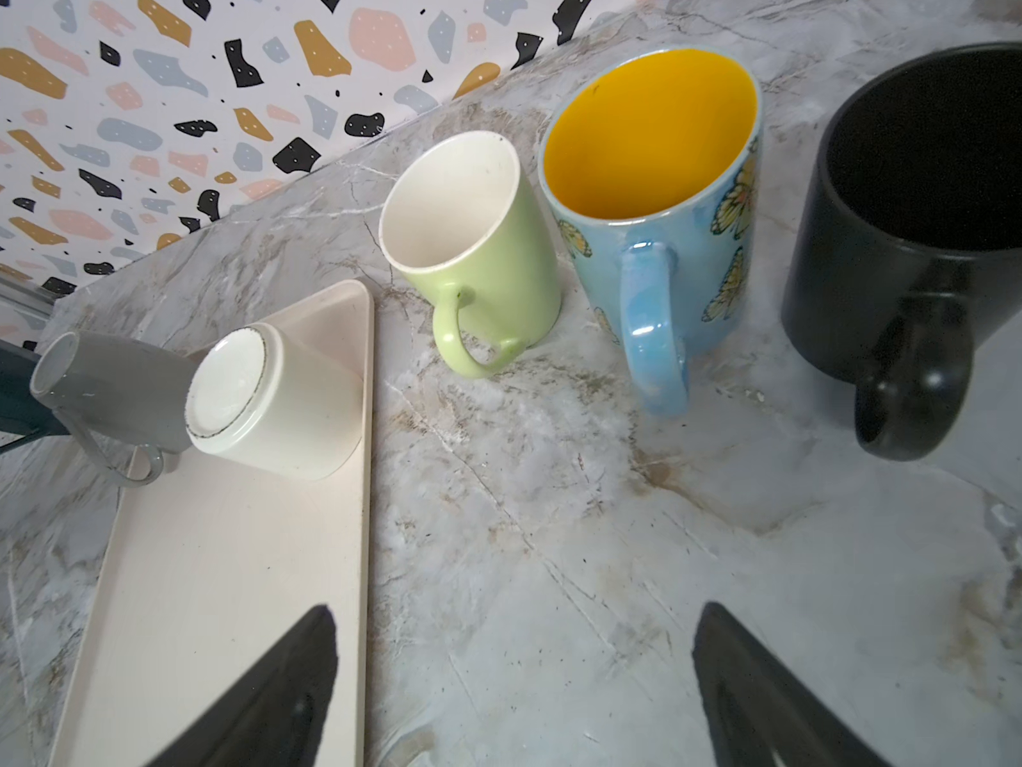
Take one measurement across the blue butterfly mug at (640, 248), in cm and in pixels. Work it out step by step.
Real span ≈ 12.7 cm
Edge pixels: (630, 372), (658, 50)
Span in the image = √((658 − 630)² + (372 − 50)²) = 323 px
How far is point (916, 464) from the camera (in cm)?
18.8
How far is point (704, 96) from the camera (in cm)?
17.8
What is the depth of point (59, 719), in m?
0.34
